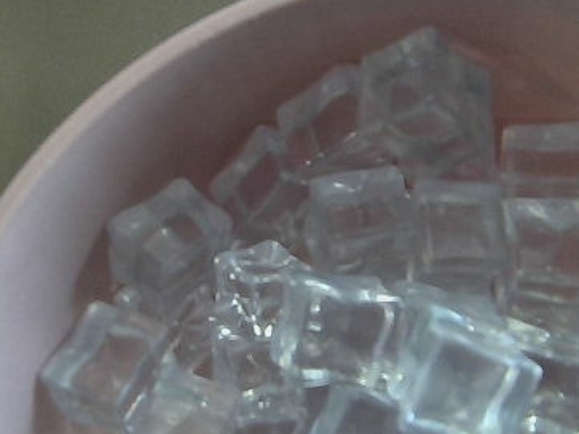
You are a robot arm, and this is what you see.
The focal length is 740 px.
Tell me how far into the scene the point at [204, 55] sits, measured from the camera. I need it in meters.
~0.131 m
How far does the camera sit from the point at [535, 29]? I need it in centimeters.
~14.9 cm
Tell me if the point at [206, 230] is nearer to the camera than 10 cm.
no
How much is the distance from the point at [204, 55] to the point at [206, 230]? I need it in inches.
~2.4 in
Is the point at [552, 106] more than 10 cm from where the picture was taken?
yes
